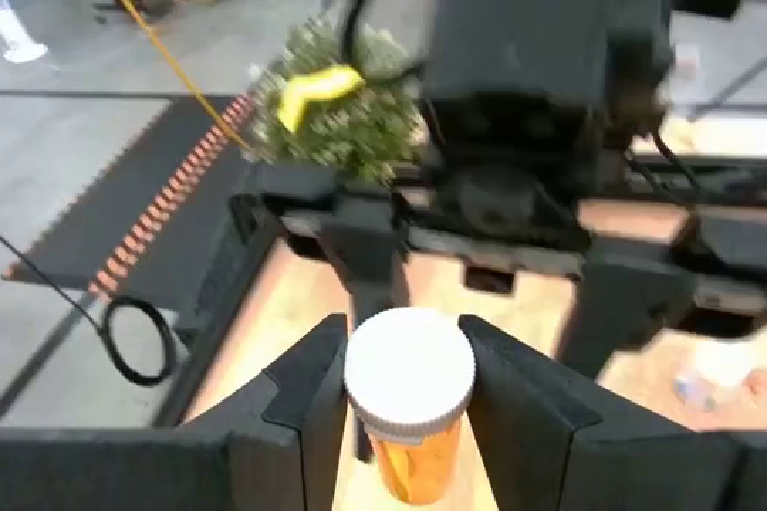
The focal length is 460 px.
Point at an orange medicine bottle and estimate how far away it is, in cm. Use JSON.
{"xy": [408, 412], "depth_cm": 8.2}
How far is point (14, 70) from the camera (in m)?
3.268
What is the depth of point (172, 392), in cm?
40.5
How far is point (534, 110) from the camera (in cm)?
12.0
